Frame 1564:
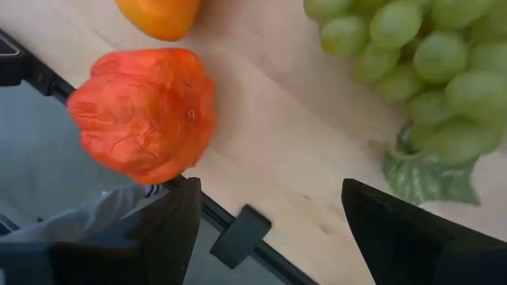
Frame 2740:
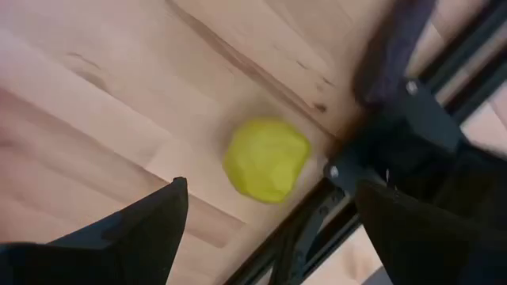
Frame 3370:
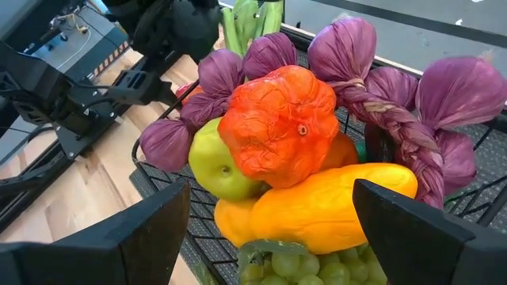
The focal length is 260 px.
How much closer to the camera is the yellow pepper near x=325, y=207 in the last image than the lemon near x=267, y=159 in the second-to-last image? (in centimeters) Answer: 4.3
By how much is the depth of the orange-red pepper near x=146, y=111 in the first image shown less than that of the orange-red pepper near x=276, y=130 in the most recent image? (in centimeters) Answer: 2.8
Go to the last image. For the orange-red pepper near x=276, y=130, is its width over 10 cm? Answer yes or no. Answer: No
